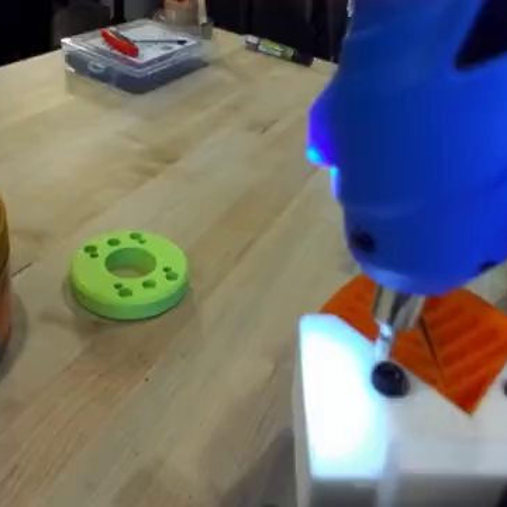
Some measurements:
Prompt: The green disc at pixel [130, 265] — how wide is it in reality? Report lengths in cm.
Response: Best guess: 8.4 cm.

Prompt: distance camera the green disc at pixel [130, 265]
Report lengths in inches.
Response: Somewhere near 16.2 in.

